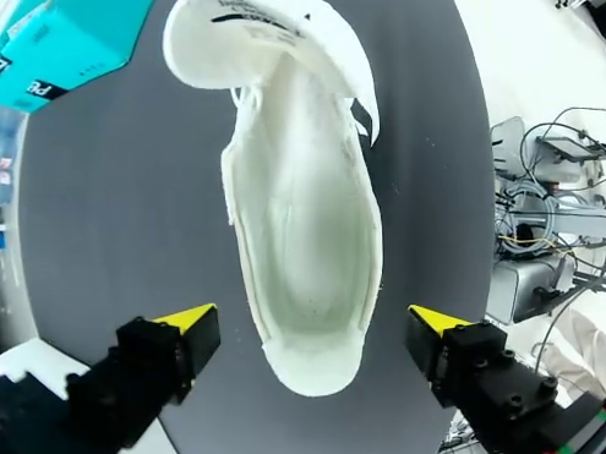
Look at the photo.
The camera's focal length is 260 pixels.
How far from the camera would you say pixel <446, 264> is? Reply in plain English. Pixel <446, 264> sits 8.4 in from the camera.
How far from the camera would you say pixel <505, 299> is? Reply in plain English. Pixel <505, 299> sits 27.4 in from the camera.
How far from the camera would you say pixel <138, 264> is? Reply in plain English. Pixel <138, 264> sits 8.9 in from the camera.
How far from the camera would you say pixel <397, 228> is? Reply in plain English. Pixel <397, 228> sits 8.4 in from the camera.
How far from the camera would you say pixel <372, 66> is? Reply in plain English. Pixel <372, 66> sits 8.0 in from the camera.
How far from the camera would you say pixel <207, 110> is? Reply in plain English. Pixel <207, 110> sits 8.4 in from the camera.
